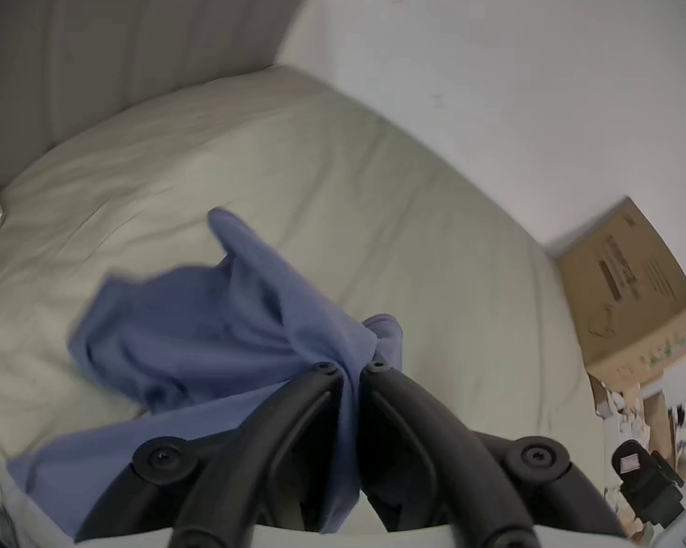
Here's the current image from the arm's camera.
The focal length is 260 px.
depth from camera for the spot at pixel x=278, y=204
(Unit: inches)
15.8 in
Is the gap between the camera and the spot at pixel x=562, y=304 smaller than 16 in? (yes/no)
No
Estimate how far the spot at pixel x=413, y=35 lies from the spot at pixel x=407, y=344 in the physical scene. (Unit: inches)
35.4 in
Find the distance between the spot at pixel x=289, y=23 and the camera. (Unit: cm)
57.7 cm
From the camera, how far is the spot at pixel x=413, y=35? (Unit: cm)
59.2 cm
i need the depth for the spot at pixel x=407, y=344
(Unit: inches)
15.0 in
